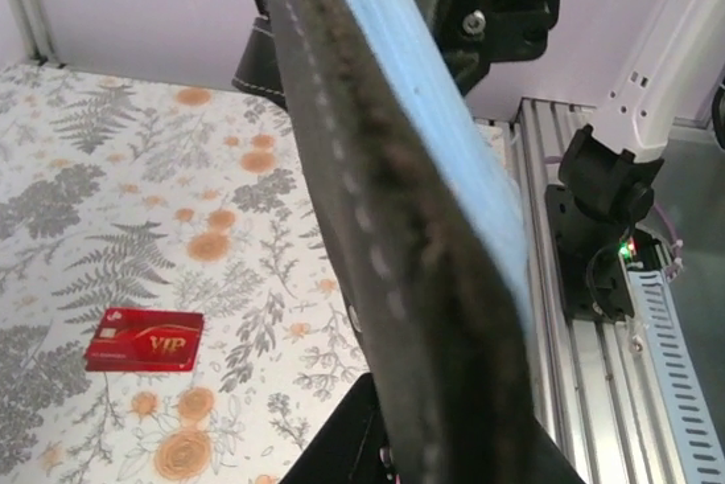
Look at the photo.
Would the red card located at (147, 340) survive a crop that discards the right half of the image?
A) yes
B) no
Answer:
A)
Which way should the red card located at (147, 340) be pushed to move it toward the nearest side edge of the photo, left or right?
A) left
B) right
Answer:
A)
